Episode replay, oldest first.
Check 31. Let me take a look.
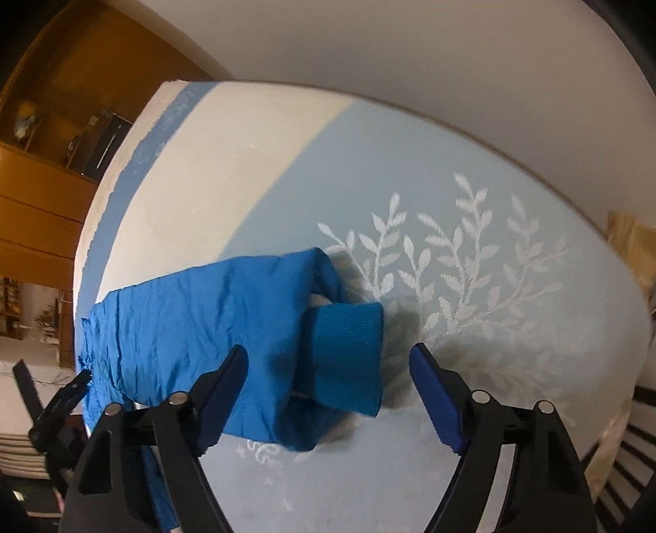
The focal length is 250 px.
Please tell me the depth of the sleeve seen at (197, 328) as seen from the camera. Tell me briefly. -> It's 17.4 centimeters away.
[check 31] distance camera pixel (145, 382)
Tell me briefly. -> Around 21.0 centimeters.
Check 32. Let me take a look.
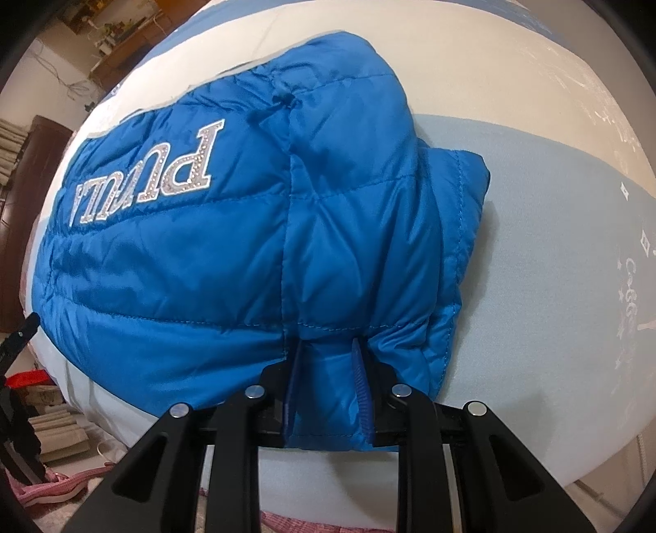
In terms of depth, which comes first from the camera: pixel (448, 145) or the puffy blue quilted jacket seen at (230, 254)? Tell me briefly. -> The puffy blue quilted jacket seen at (230, 254) is closest.
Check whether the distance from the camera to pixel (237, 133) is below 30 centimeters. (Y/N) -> Y
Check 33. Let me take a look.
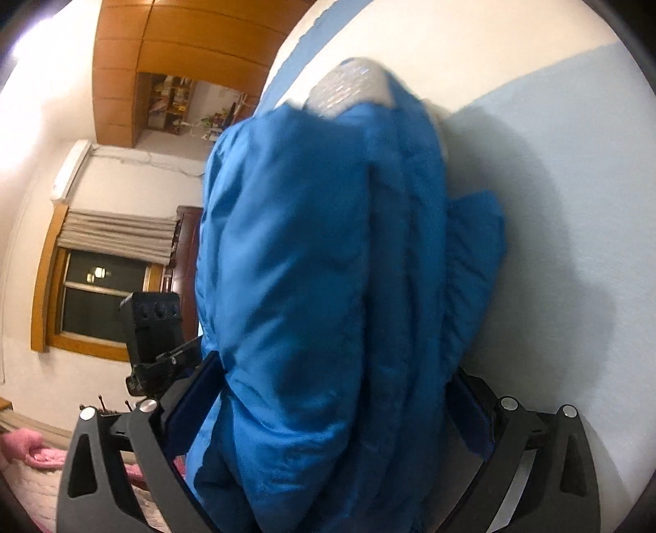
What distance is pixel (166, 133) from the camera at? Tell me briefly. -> Close to 231.8 centimeters.
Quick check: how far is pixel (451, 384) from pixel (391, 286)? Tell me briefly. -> Roughly 5.0 centimeters in a straight line.
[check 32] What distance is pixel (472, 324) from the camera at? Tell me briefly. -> It's roughly 12.3 centimeters from the lens.
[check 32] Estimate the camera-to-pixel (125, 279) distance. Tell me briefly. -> Around 12.3 centimeters.
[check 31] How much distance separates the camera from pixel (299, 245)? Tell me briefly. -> Its depth is about 14.8 centimeters.
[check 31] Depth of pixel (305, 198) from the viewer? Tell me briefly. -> About 15.3 centimeters.
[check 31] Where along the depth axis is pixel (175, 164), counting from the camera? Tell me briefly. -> Looks like 26.2 centimeters.
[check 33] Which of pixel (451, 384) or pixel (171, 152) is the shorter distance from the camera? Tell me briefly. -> Closer: pixel (451, 384)
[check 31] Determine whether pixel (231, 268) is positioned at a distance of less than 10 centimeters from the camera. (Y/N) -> N
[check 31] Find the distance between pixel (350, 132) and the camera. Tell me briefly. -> 14.8 centimeters from the camera.
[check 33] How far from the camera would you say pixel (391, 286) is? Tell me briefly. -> The camera is 7.3 centimeters from pixel (391, 286).
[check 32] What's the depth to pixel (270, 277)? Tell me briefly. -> 10.7 centimeters from the camera.
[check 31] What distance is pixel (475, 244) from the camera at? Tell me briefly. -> 10.7 centimeters.
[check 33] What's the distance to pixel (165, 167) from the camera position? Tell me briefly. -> About 229.7 centimeters.
